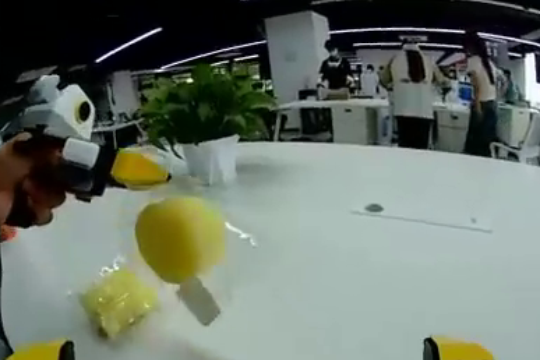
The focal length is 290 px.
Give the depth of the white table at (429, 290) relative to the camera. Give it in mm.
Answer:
320
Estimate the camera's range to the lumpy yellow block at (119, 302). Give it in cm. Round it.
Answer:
33
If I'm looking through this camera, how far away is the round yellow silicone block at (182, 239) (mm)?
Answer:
224
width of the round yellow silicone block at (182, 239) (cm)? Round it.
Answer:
8
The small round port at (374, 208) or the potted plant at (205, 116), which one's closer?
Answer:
small round port
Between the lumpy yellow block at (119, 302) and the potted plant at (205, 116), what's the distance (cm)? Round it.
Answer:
50
